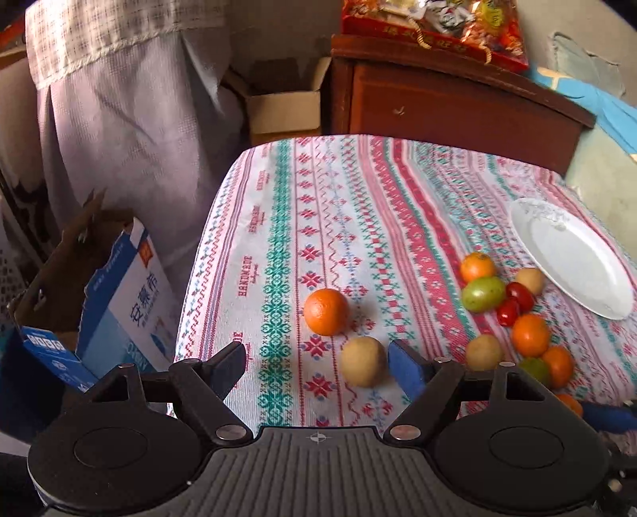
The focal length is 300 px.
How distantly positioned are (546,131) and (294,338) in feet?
1.752

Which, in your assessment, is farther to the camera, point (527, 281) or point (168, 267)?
point (168, 267)

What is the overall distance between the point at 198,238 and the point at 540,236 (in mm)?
550

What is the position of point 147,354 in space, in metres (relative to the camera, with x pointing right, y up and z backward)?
(-0.282, -0.130, -0.416)

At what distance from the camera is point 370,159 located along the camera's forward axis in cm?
37.5

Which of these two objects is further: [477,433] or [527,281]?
[527,281]

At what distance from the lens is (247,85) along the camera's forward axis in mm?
655

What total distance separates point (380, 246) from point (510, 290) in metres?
0.123

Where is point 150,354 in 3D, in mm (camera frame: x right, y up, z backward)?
(-281, -133, -423)

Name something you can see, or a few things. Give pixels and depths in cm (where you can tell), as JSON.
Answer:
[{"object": "tan fruit", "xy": [363, 365], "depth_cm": 15.8}, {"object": "red gift box", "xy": [433, 24]}, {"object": "wooden cabinet", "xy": [438, 103], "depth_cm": 34.7}, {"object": "grey curtain", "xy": [131, 119], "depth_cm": 33.8}, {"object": "patterned tablecloth", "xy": [311, 207], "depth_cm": 30.2}]

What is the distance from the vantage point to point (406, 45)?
0.277 m

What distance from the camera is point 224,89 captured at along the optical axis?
0.405 metres

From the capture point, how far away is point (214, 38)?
1.172 feet

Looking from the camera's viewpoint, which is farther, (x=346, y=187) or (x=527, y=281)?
(x=346, y=187)

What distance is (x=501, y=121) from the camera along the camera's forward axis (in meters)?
0.358

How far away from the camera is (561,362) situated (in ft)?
0.493

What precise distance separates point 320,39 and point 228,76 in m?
0.322

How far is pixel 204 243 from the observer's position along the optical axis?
26.4 centimetres
